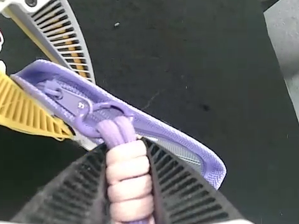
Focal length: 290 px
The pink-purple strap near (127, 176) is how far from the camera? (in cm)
~11.2 cm
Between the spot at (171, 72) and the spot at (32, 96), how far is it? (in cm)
~22.9 cm
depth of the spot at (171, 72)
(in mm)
~364 mm
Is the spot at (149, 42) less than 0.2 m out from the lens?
No
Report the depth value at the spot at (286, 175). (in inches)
~15.7 in
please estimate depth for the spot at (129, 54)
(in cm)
~34.6 cm
